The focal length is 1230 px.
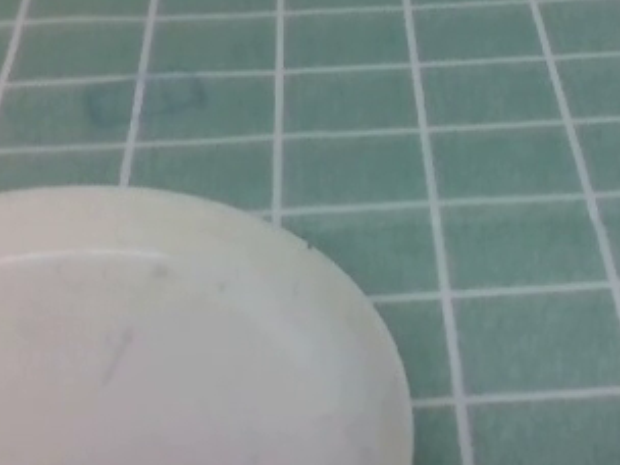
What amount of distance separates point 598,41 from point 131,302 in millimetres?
196

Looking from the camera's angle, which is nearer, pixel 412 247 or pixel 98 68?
pixel 412 247

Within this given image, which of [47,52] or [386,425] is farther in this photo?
[47,52]

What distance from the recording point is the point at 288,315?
0.341 meters

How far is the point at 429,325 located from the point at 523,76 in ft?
0.402

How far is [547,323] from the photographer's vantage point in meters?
0.339

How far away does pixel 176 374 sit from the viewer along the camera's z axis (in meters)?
0.330

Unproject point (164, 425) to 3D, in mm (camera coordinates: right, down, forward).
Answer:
(-37, 49, 318)

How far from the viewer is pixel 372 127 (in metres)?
0.406

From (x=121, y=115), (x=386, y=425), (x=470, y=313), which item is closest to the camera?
(x=386, y=425)

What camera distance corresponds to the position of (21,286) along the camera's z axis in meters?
0.355

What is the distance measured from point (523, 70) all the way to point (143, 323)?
0.166 m

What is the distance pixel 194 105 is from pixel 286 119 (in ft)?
0.106

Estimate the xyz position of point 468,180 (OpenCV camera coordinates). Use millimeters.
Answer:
(50, -16, 385)

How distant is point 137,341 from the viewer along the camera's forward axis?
1.111ft

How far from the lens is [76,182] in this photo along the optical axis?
39.3 cm

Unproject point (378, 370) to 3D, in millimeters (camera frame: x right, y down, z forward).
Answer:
(17, 35, 314)

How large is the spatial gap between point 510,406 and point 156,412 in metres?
0.092

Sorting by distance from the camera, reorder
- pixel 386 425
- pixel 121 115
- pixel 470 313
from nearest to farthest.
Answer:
pixel 386 425, pixel 470 313, pixel 121 115

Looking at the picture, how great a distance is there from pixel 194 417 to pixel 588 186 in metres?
0.145

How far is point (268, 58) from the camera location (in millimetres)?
438

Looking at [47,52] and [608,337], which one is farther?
[47,52]

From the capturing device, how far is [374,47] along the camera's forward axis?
0.440 meters
